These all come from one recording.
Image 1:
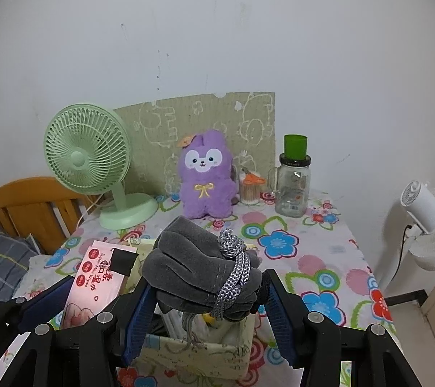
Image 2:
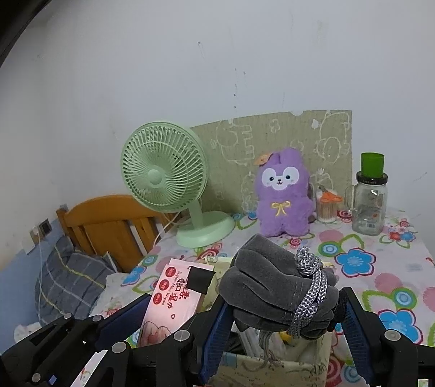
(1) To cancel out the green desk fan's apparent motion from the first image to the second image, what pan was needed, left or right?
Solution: right
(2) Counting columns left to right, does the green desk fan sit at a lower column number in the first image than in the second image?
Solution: yes
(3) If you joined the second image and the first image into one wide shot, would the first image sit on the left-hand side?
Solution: no
